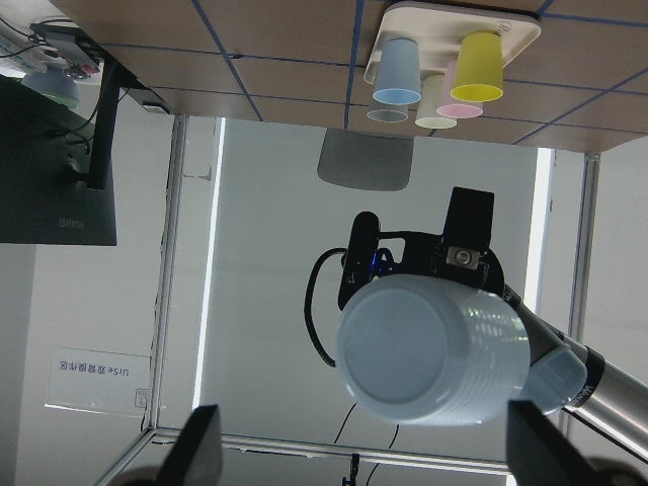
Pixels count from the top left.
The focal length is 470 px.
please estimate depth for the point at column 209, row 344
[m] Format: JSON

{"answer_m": 2.533}

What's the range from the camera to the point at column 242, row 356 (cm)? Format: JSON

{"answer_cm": 253.1}

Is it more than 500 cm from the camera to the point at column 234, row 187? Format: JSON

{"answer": false}

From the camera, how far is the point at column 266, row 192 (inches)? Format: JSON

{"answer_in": 99.3}

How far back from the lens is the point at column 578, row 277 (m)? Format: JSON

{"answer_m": 1.325}

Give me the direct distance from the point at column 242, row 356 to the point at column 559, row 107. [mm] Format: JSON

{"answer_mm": 2019}

